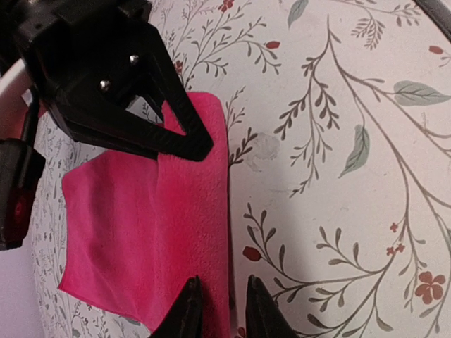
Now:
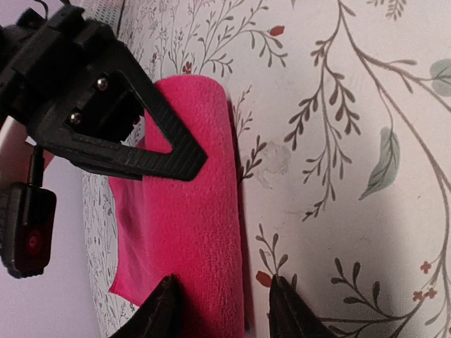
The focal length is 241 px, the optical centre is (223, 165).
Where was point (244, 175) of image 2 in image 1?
[234, 161]
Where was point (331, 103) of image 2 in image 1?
[316, 105]
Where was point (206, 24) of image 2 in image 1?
[201, 30]
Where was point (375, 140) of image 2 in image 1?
[351, 133]
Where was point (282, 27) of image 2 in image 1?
[278, 43]
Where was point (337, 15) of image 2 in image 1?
[325, 40]
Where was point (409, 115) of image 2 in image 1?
[377, 117]
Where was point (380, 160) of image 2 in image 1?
[355, 148]
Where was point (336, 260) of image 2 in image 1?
[320, 228]
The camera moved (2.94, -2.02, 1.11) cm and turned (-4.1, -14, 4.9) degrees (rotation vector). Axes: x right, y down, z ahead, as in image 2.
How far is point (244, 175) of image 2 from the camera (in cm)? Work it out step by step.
Match in image 1: (234, 161)
Lens distortion: small
With the camera's turn undone = (234, 161) rotated by (4.1, 14, -4.9) degrees = (294, 140)
Disparity in x = 294 − 244 = 50 px
Pixels from centre = 294 − 223 = 71 px
Depth = (focal length × move right − pixels from centre × move ahead) / disparity = (241 × 2.94 − 71 × 1.11) / 50 = (708.54 − 78.81) / 50 = 629.73 / 50 = 12.6 cm
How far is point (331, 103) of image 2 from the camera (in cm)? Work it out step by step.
Match in image 1: (316, 105)
Lens distortion: too large to triangulate
Depth by eye ≈ 9.3 cm
